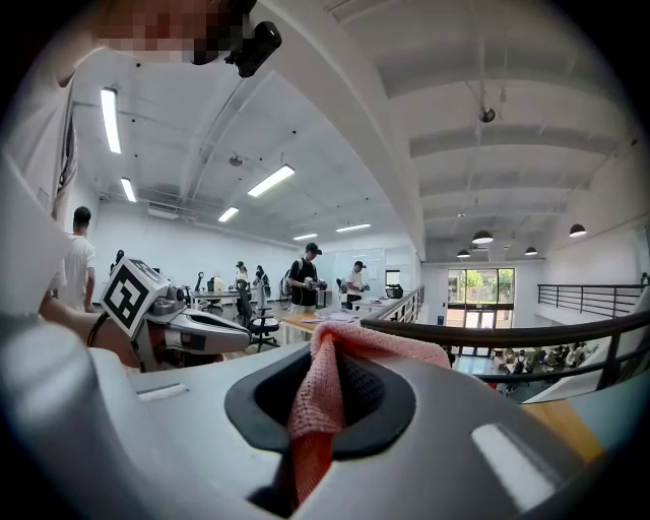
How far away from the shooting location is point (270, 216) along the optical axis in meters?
6.368

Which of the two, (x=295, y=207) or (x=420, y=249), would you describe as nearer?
(x=420, y=249)

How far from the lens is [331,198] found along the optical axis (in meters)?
4.976

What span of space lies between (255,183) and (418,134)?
4.278 metres

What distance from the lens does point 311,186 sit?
168.59 inches

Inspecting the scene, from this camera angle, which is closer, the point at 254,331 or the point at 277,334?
the point at 254,331

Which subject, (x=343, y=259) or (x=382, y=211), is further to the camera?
(x=343, y=259)

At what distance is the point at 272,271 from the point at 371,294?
4349 mm

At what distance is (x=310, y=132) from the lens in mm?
2398

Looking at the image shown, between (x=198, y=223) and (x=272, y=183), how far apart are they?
13.334 ft

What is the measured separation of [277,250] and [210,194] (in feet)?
11.967

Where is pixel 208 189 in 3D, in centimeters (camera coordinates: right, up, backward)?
(-362.5, 241.8, -394.8)

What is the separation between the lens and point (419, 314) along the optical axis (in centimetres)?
457.1

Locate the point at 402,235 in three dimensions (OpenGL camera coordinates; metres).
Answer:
(3.073, 1.165, -5.487)

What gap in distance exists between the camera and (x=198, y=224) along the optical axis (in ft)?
15.225

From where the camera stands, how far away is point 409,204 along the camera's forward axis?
1911 mm

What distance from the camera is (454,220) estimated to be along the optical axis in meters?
4.800

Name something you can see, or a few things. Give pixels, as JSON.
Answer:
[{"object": "cloth", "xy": [322, 386]}]
